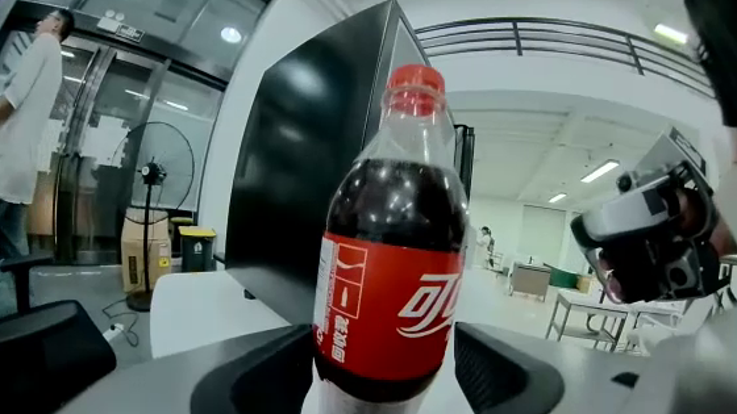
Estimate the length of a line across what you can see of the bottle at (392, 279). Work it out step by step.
Real span ≈ 6.4 cm
Edge pixels: (318, 271), (458, 288)
Span in the image = √((458 - 318)² + (288 - 271)²) = 141 px
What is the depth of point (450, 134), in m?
0.522
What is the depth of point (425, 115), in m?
0.095
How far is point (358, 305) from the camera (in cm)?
7.6
